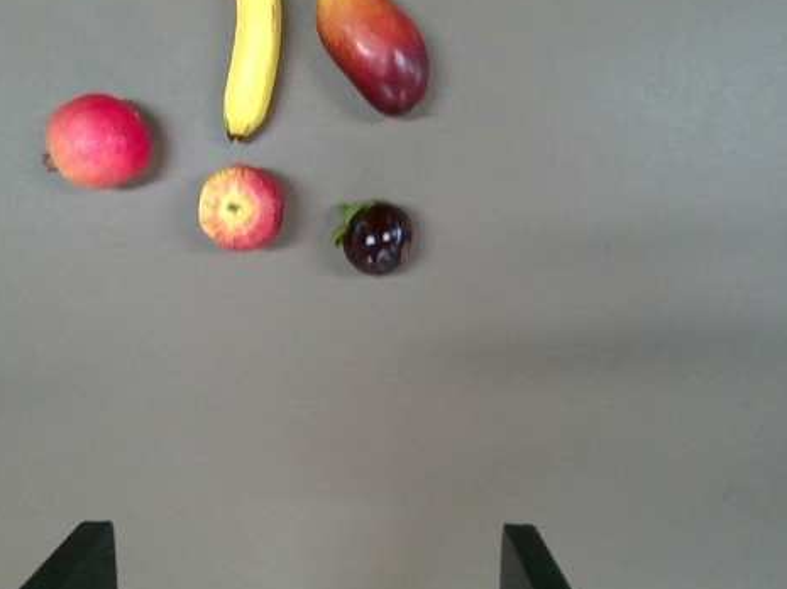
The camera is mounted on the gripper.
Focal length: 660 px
By my estimate, the apple is 516 mm from the camera.
The span of the apple from edge to edge is 66 mm.
In this image, the depth of the banana is roughly 510 mm.
